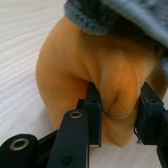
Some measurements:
Prompt: Estimate the real-world distance between the orange glove at (95, 76) and the spot at (124, 46).
Response: 2.2cm

Prompt: Estimate depth: the orange glove at (95, 76).
Response: 8.2cm

Prompt: Checking: how far is the spot at (26, 120) from my camera right now?
Response: 16.1cm

Prompt: Please report the distance between the lens and the spot at (80, 81).
Response: 9.6cm

Prompt: Would the spot at (124, 46) be farther from the viewpoint than the spot at (36, 112)? Reply YES or NO.
Response: NO

Prompt: In this picture, how far from the camera is the spot at (129, 127)?
Response: 8.9cm

Prompt: Can you tell if the spot at (16, 127) is closer to the camera than the spot at (80, 54)? Reply YES or NO.
Response: NO

Prompt: How far is the spot at (16, 127) located from the spot at (80, 81)?
Response: 9.6cm

